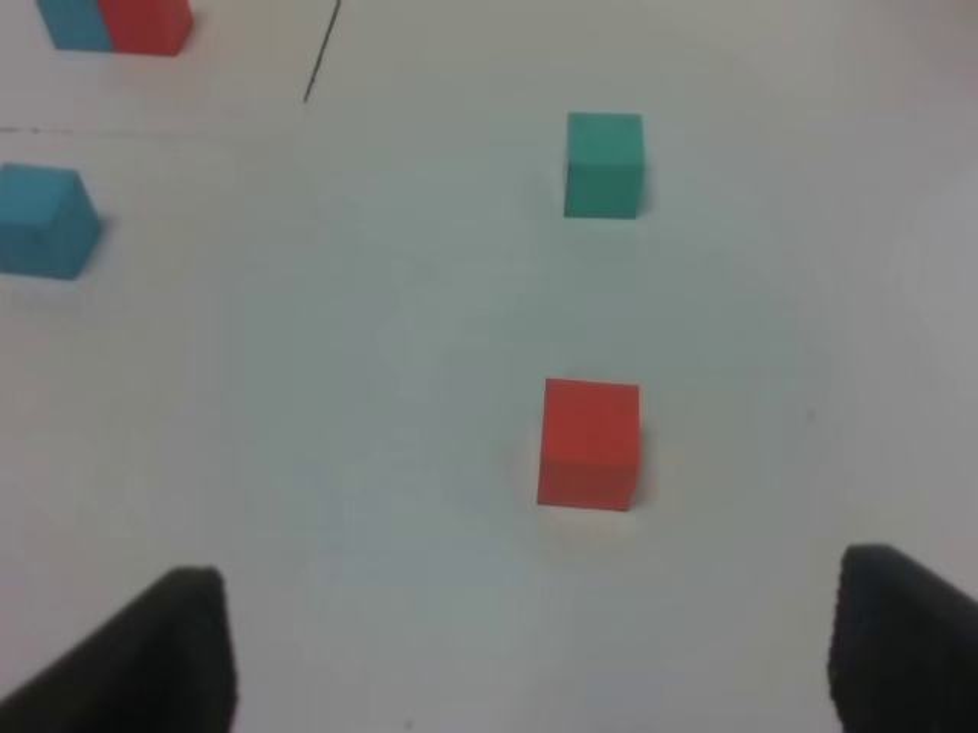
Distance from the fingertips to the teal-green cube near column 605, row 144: 41.3 cm.
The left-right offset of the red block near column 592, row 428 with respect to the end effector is 4.6 cm to the right.
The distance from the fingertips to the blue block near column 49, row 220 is 41.8 cm.
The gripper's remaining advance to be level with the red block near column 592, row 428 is 24.1 cm.
